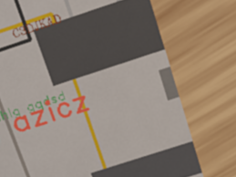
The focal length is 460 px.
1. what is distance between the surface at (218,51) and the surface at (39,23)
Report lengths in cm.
Best guess: 6 cm.
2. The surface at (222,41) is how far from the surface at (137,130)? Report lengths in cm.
Close to 4 cm.
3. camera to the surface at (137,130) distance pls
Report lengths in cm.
The surface at (137,130) sits about 14 cm away.
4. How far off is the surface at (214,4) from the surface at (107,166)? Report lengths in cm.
Looks like 6 cm.
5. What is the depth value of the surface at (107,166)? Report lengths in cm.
Maybe 15 cm.
